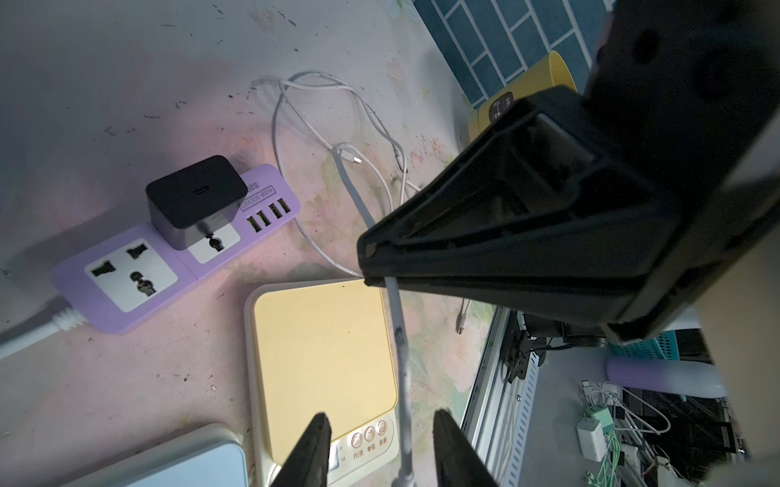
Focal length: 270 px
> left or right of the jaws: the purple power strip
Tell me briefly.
Hmm, left.
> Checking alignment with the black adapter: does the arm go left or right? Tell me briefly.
Confirmed: left.
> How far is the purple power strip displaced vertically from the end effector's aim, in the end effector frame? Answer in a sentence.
The purple power strip is 0.034 m up.
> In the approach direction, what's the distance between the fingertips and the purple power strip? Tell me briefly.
About 0.168 m, forward only.
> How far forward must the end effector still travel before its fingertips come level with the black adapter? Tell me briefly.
0.093 m.
